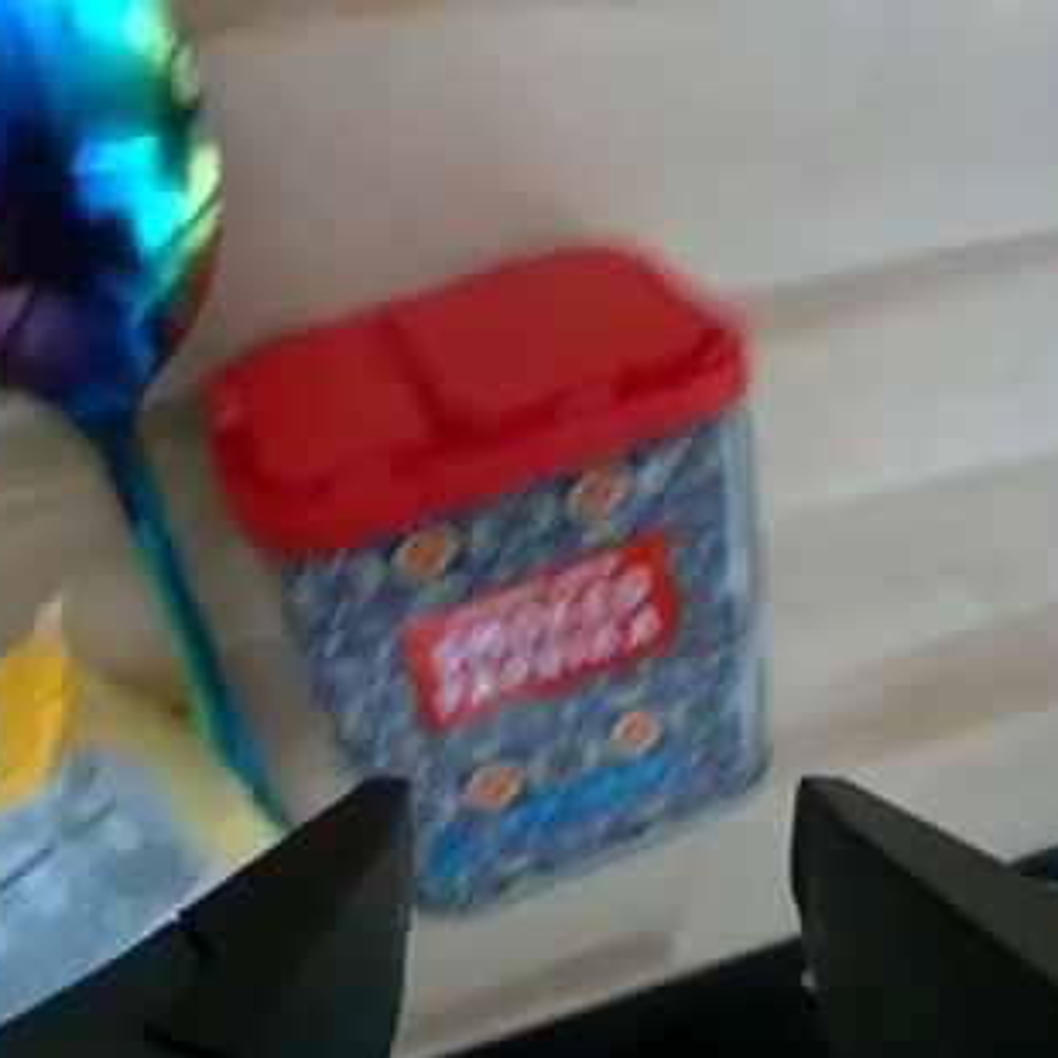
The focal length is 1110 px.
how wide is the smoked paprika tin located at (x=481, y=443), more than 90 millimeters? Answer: no
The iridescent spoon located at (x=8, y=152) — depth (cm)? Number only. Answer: 11.9
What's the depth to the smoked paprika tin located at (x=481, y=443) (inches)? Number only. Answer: 5.0
